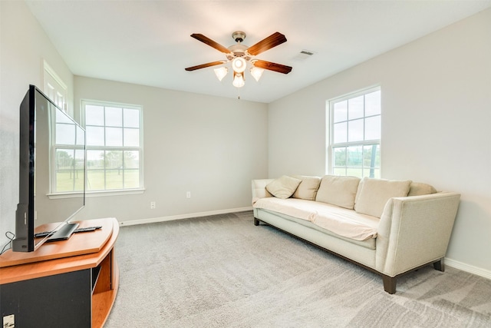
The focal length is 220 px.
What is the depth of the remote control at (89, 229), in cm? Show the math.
Edge pixels: (73, 231), (102, 228)
True span across the view ≈ 23.1 cm
Apparent span = √((102 - 73)² + (231 - 228)²) = 29 px
Distance = focal length · true span / apparent span = 220 · 23.1 / 29 = 175.2 cm
